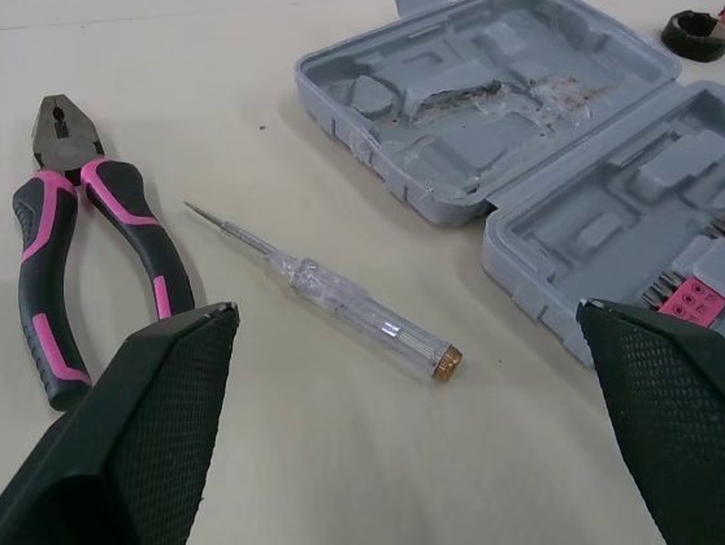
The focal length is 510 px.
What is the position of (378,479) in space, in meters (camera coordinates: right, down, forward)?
(0.005, 0.067, 0.166)

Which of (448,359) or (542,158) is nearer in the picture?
(448,359)

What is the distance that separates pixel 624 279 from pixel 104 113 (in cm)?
26.4

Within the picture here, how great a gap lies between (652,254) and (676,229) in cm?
2.0

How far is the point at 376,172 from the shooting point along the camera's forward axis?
24.4 cm

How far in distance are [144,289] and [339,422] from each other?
93 mm

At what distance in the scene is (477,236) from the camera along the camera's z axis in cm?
23.0

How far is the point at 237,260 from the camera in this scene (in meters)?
0.214

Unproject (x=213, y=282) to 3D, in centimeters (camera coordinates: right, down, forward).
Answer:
(-6.0, 0.4, 20.7)

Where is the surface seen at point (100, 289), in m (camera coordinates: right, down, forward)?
(-0.102, 0.007, 0.201)

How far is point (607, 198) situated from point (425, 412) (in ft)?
0.440

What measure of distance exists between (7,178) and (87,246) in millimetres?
65

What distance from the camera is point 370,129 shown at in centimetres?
24.7

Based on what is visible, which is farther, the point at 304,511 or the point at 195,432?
the point at 304,511

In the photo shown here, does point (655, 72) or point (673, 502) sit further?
point (655, 72)

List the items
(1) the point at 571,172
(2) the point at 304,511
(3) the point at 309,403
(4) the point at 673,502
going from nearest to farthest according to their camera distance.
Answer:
1. (4) the point at 673,502
2. (2) the point at 304,511
3. (3) the point at 309,403
4. (1) the point at 571,172

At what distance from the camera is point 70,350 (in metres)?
0.170

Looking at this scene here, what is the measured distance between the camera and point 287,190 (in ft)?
0.797

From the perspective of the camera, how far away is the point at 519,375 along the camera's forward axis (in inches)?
7.48

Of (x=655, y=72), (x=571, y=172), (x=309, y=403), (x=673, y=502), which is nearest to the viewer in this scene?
(x=673, y=502)

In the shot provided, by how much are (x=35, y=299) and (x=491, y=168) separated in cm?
19.7

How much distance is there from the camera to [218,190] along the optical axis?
240mm

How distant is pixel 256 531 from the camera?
0.154m
